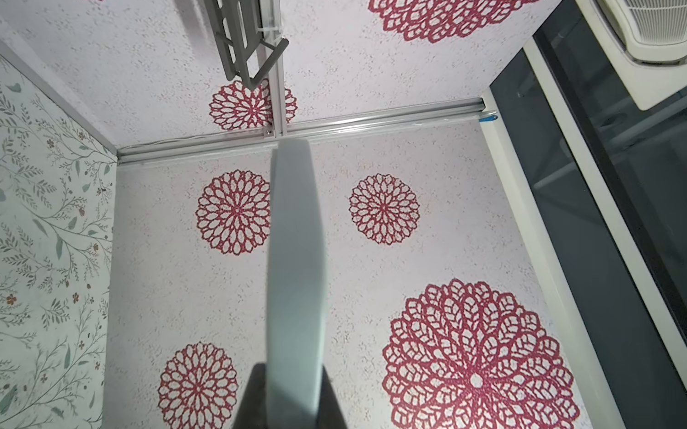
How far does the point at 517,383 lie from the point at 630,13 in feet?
5.680

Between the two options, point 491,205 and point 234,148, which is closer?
point 234,148

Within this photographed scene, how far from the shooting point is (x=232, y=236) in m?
0.712

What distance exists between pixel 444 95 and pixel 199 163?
644mm

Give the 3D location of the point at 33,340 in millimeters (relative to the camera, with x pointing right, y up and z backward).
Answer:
(-451, -175, -381)

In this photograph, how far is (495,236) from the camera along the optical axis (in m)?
0.796

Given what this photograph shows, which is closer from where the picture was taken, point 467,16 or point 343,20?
point 343,20

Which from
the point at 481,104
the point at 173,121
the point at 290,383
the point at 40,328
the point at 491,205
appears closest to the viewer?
the point at 290,383

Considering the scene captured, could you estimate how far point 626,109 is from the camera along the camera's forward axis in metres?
1.831

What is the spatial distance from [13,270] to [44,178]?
15.0 centimetres

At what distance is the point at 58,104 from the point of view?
1.553 feet

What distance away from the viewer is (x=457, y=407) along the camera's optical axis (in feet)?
2.233

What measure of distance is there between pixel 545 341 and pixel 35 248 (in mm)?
967

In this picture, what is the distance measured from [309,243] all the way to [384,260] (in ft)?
2.262

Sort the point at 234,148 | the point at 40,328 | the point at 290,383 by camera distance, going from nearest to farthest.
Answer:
1. the point at 290,383
2. the point at 40,328
3. the point at 234,148

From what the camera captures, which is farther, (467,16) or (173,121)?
(173,121)

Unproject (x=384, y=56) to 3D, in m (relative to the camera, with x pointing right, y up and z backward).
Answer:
(0.076, 0.300, -0.639)

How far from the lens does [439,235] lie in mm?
777

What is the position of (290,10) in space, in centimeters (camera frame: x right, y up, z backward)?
(-8.9, 31.3, -48.7)

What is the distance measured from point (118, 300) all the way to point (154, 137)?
14.85 inches

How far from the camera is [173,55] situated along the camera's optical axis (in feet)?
1.675

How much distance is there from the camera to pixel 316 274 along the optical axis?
65 mm

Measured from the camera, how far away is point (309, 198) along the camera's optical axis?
7.3 centimetres
